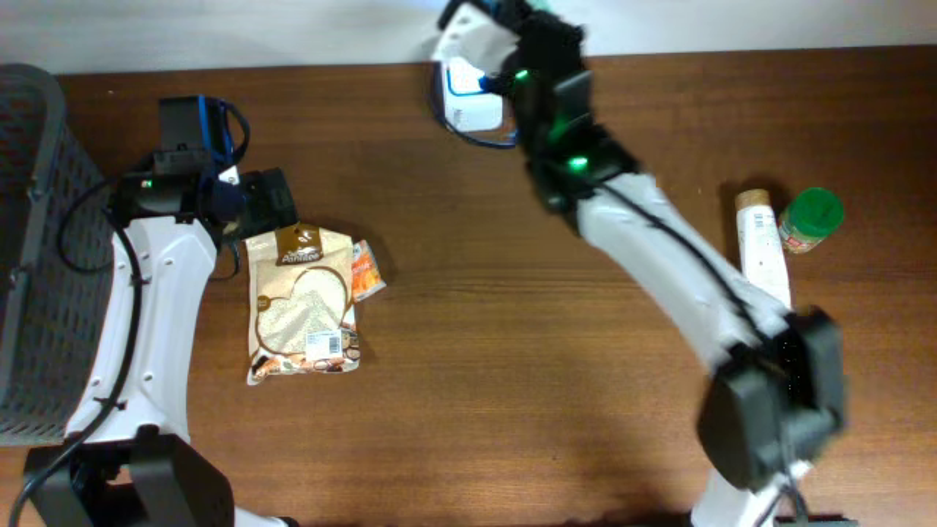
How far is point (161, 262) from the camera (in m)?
0.492
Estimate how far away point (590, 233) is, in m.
0.585
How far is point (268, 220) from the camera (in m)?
0.720
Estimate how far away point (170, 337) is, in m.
0.466
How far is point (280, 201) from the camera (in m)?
0.741
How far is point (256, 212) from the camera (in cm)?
71.8
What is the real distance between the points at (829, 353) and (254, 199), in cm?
55.9
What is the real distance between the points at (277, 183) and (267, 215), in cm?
4.6
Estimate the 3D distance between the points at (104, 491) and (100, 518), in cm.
2.4
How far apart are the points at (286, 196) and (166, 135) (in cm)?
17.2
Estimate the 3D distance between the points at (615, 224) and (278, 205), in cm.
38.4
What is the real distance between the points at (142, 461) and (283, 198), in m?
0.389
